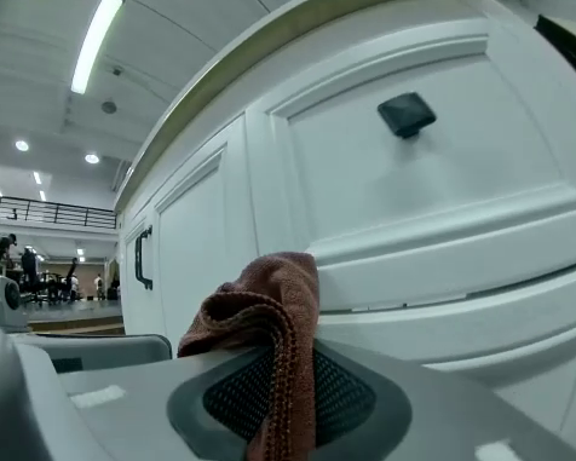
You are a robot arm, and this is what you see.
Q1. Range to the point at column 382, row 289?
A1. around 3.9 inches

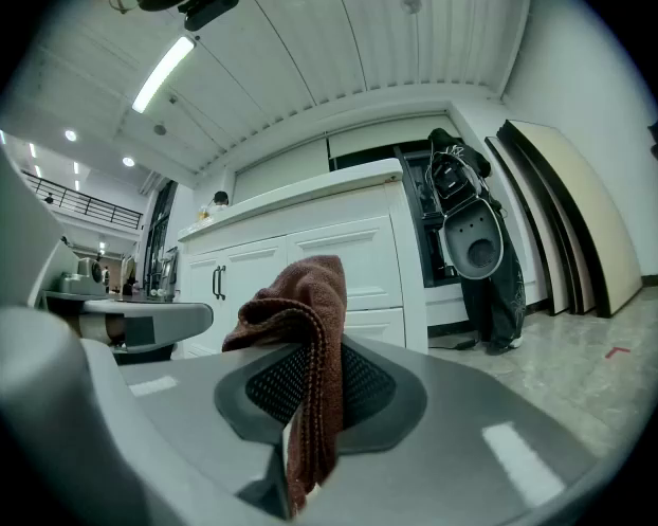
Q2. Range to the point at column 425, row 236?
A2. around 56.3 inches

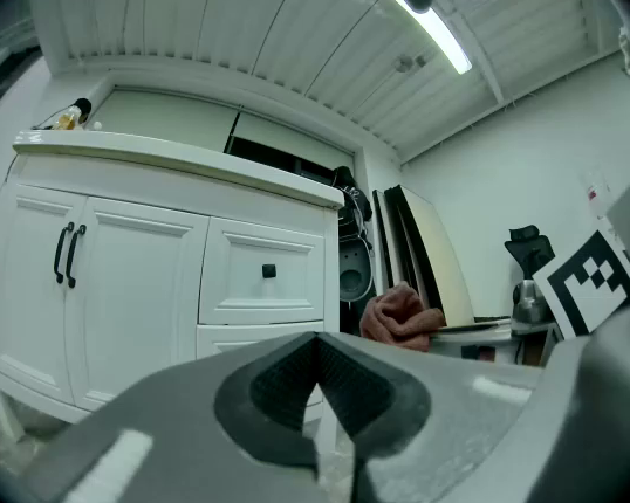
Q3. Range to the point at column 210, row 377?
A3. around 2.2 inches

